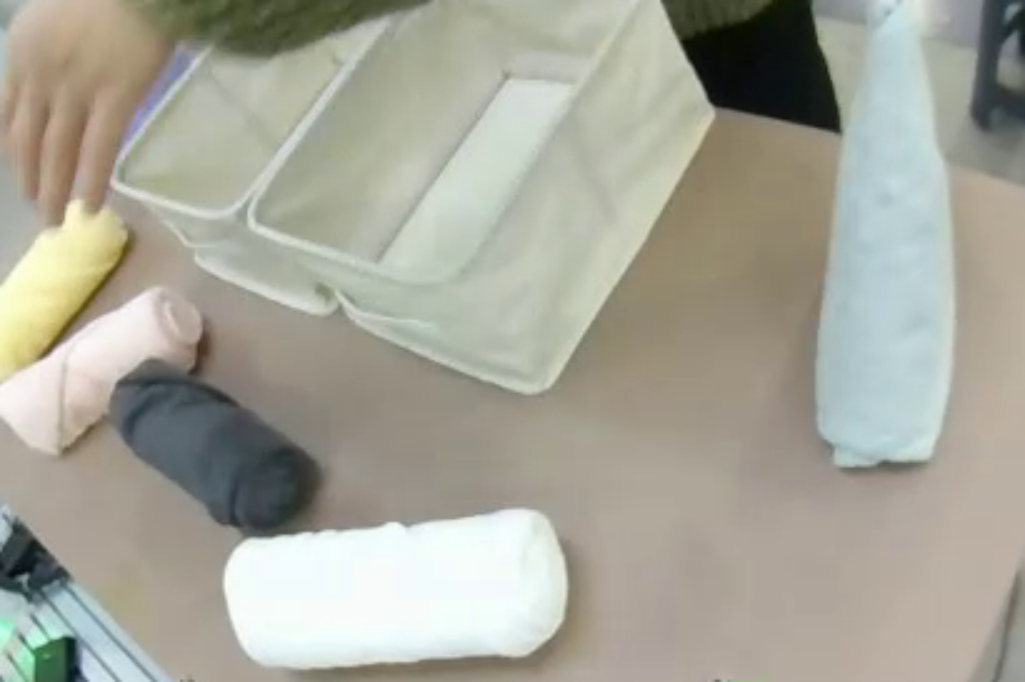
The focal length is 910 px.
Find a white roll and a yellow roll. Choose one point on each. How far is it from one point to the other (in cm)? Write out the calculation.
White roll: pixel (453, 588), depth ≈ 51.2 cm
Yellow roll: pixel (71, 258), depth ≈ 90.2 cm
Gap across the image ≈ 49.8 cm
Depth gap = 90.2 - 51.2 = 39.0 cm
Distance = √(gap across the image² + depth gap²) = √(49.8² + 39.0²) = 63.3 cm
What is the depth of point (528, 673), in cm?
54.8
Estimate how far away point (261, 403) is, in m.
0.754
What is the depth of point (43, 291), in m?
0.893
